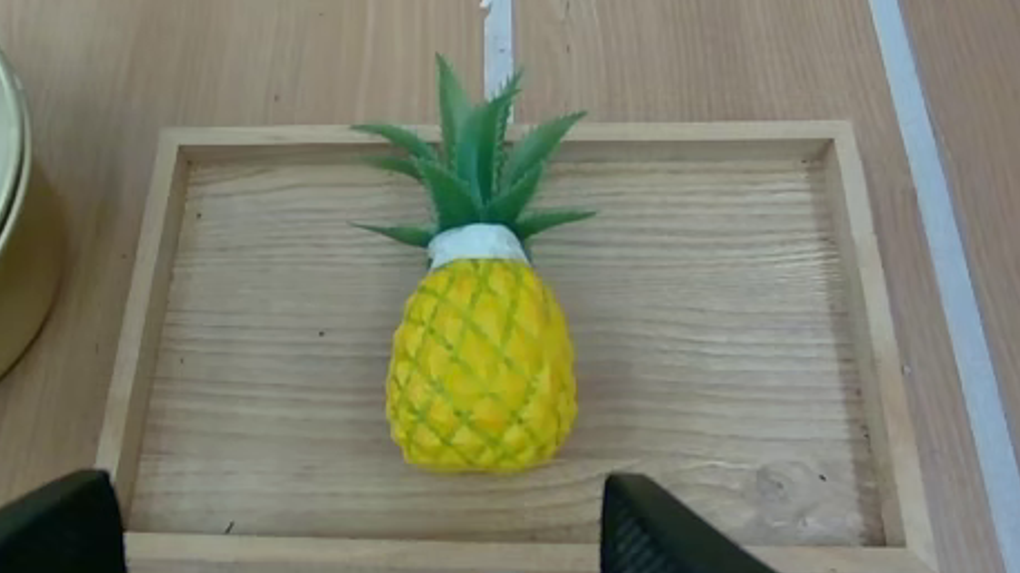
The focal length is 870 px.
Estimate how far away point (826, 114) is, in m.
0.343
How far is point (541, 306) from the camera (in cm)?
25.5
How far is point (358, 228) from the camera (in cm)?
32.7
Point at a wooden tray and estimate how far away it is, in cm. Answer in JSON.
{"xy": [724, 284], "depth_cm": 30.7}
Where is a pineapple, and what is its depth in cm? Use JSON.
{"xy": [480, 389], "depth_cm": 24.0}
